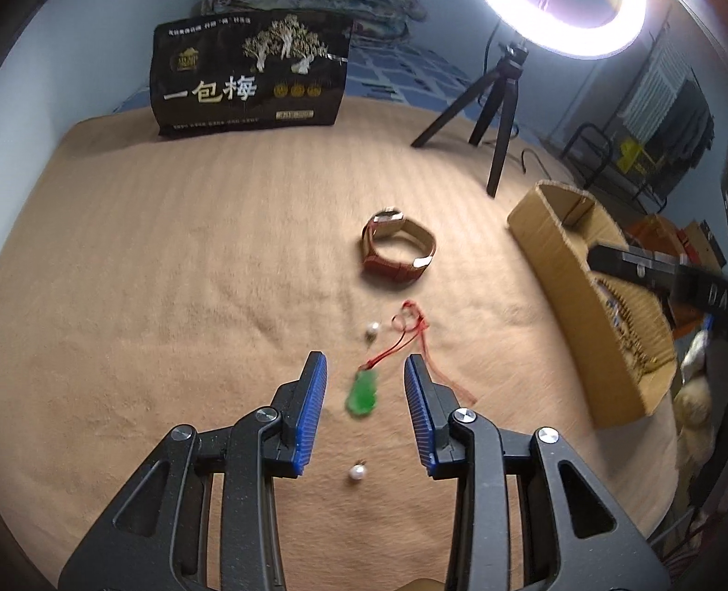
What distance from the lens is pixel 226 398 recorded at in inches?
5.78

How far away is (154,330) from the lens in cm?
15.3

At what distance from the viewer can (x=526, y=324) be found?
0.731 feet

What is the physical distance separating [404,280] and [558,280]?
0.499 feet

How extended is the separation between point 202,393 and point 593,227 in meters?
0.471

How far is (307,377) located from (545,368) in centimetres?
20.9

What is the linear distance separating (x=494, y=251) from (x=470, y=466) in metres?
0.245

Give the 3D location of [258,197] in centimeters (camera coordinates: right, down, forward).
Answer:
(-9.3, -8.6, 22.9)

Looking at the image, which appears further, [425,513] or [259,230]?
[259,230]

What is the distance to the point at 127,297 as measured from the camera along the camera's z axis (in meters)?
0.156

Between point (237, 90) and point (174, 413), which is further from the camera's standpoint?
point (237, 90)

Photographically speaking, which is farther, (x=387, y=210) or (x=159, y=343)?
(x=387, y=210)

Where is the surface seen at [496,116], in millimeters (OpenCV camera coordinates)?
(334, -447, 554)

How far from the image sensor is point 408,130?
35.4cm

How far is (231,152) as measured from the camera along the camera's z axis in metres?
0.254

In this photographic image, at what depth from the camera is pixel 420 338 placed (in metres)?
0.195

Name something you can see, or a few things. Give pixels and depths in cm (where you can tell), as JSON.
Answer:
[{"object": "red cord", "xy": [409, 330]}, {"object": "box", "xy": [590, 284], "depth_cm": 18.4}, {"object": "black snack bag", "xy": [252, 71], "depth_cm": 22.6}, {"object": "green pendant", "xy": [363, 396], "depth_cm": 16.5}, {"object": "red-strapped watch", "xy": [398, 254]}, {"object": "black tripod", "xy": [504, 128], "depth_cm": 27.0}]

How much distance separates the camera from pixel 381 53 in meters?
0.680
